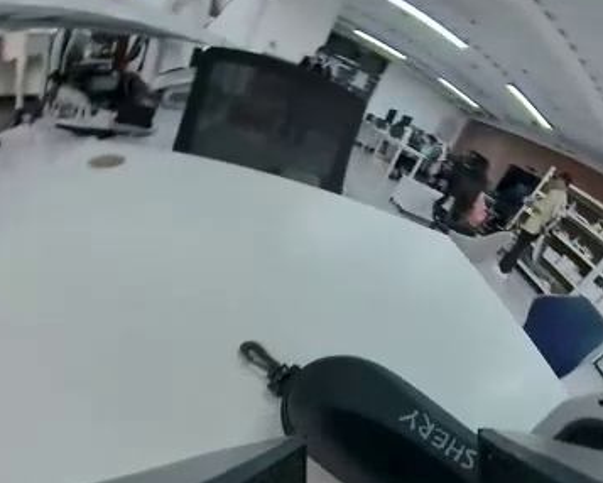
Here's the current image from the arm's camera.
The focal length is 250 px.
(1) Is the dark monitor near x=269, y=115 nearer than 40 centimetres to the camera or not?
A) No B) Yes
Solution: A)
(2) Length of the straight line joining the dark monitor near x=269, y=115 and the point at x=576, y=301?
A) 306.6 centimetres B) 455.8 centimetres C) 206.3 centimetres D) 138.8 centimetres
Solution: D)
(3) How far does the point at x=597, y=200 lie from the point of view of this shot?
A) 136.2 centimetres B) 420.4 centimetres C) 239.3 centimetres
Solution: C)
